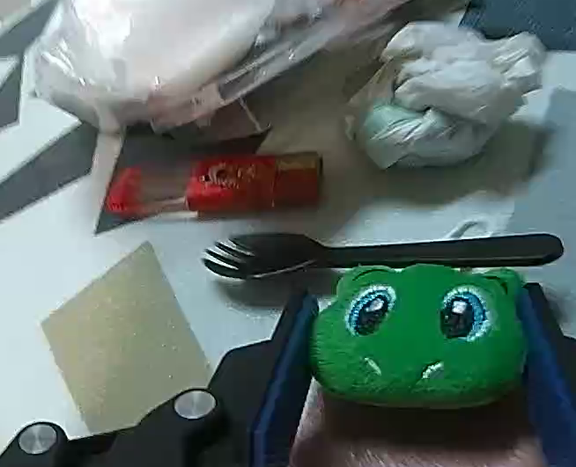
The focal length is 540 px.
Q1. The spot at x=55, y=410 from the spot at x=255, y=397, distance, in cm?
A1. Just about 10.0 cm.

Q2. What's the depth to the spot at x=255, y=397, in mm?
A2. That's 87 mm.

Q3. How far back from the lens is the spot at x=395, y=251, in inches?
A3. The spot at x=395, y=251 sits about 5.8 in away.

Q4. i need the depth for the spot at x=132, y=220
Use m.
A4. 0.205 m, roughly.

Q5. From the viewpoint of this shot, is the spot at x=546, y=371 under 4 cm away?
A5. nope

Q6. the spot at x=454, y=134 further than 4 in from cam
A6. yep

